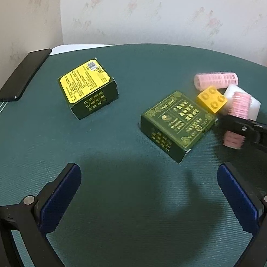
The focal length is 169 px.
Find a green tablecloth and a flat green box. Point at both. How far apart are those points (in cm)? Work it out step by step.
Green tablecloth: at (122, 196), depth: about 15.7 cm
Flat green box: at (177, 124), depth: about 17.6 cm
Difference across the image: about 9.3 cm
Depth difference = 17.6 - 15.7 = 1.9 cm
Total distance = sqrt(difference across the image^2 + depth difference^2) = sqrt(9.3^2 + 1.9^2) = 9.5 cm
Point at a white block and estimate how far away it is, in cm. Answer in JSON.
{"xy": [255, 103], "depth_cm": 21.5}
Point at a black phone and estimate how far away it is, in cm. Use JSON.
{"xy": [23, 74], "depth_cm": 25.5}
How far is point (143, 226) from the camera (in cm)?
13.8
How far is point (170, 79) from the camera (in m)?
0.260
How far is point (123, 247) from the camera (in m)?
0.121
